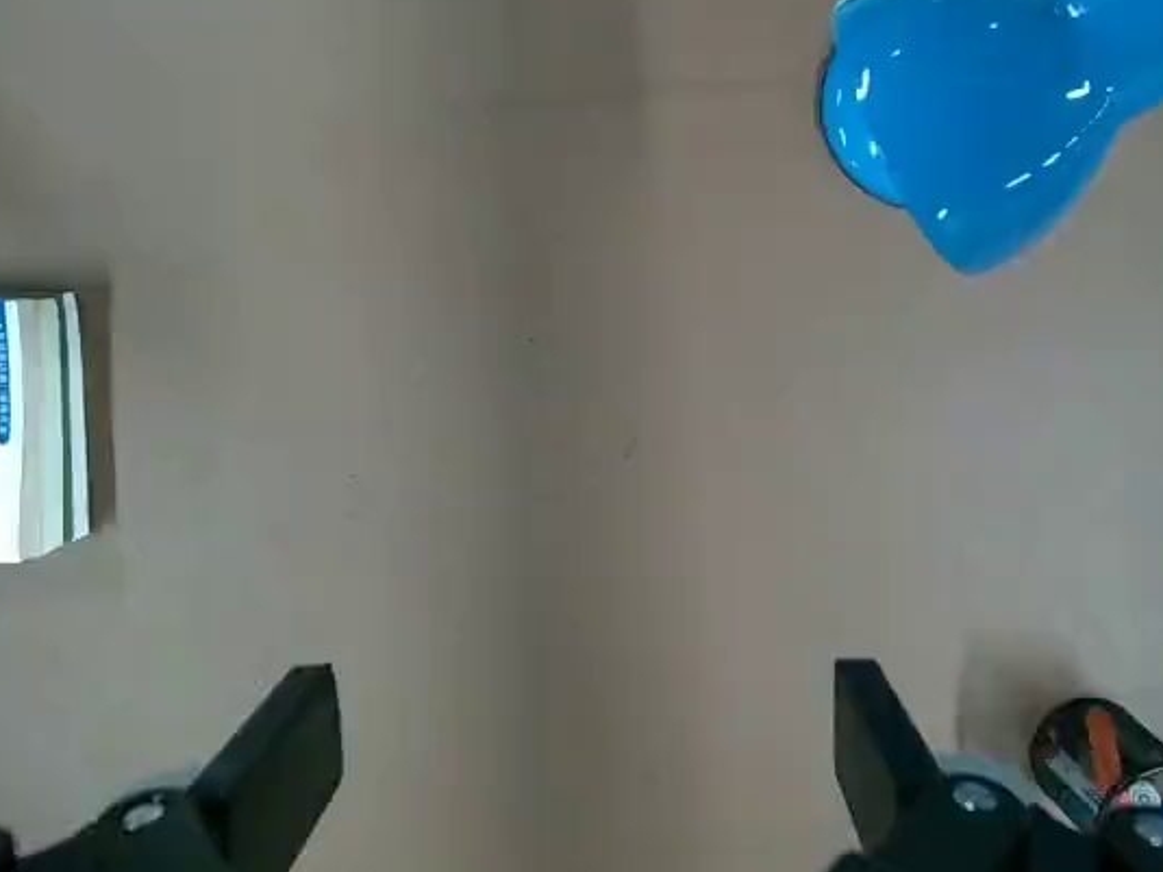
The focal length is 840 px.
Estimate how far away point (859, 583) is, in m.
0.580
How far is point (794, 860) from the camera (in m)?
0.591
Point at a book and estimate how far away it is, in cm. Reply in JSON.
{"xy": [16, 477], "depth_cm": 53.1}
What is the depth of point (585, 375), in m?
0.575
